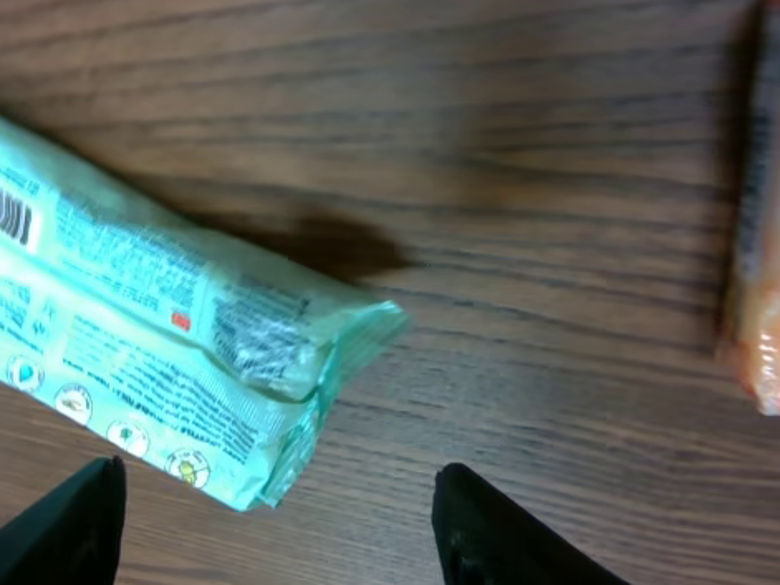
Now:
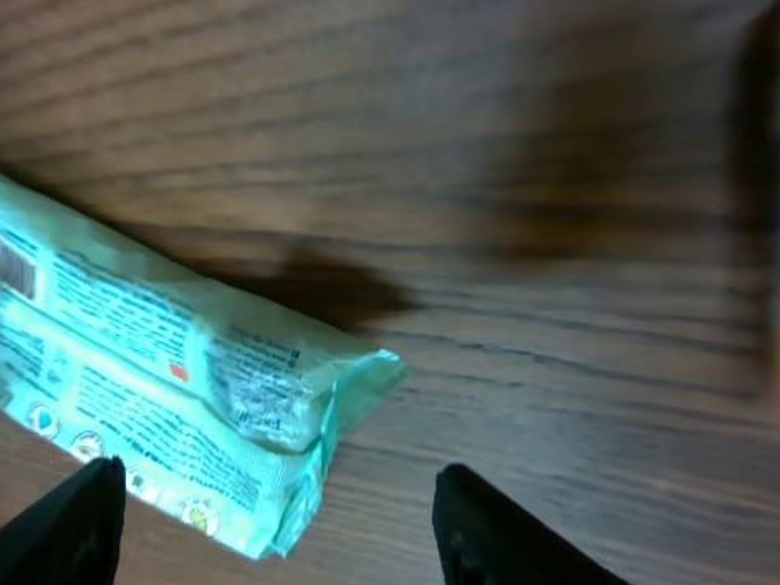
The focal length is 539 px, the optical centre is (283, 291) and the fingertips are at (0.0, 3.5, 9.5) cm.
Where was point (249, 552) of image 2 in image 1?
[236, 504]
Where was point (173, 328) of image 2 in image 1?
[182, 274]
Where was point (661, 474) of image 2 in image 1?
[622, 424]
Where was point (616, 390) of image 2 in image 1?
[590, 346]
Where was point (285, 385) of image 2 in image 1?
[293, 332]
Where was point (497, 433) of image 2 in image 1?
[480, 388]
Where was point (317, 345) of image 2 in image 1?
[326, 295]
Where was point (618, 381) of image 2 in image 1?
[592, 338]
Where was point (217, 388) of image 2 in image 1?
[222, 336]
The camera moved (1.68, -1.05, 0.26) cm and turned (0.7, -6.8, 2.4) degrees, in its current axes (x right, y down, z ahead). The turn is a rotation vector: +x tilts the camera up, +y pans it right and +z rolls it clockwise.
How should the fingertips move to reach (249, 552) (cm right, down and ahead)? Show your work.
Match in image 1: (236, 504)
Lens distortion: small
Without the rotation = (236, 504) rotated by (-0.7, 6.8, -2.4) degrees = (309, 512)
Shift in x = 309 - 249 = 60 px
Pixels from centre = 309 - 283 = 26 px
Depth = (focal length × move right - pixels from centre × move ahead) / shift = (539 × 1.68 - 26 × 0.26) / 60 = (905.52 - 6.76) / 60 = 898.76 / 60 = 15.0 cm
Right of the camera = (x - centre x) × depth / focal length = (249 - 283) × 15.0 / 539 = -0.9 cm
Down from the camera = (y - centre y) × depth / focal length = (552 - 291) × 15.0 / 539 = 7.3 cm
From the fingertips = (right, down, depth) - fingertips = (-0.9, 7.3, 15.0) - (0.0, 3.5, 9.5) = (-0.9, 3.8, 5.5) cm
If I closed now, would that point be between the fingertips? no
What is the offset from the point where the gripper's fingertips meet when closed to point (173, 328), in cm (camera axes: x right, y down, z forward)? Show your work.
Match in image 1: (182, 274)
Lens distortion: small
Without the rotation = (182, 274) rotated by (-0.7, 6.8, -2.4) degrees = (247, 284)
Shift in x = 247 - 173 = 74 px
Pixels from centre = 247 - 283 = -36 px
Depth = (focal length × move right - pixels from centre × move ahead) / shift = (539 × 1.68 - (-36) × 0.26) / 74 = (905.52 - (-9.36)) / 74 = 914.88 / 74 = 12.4 cm
Right of the camera = (x - centre x) × depth / focal length = (173 - 283) × 12.4 / 539 = -2.5 cm
Down from the camera = (y - centre y) × depth / focal length = (328 - 291) × 12.4 / 539 = 0.9 cm
From the fingertips = (right, down, depth) - fingertips = (-2.5, 0.9, 12.4) - (0.0, 3.5, 9.5) = (-2.5, -2.6, 2.9) cm
If I closed now, would that point be between the fingertips? no
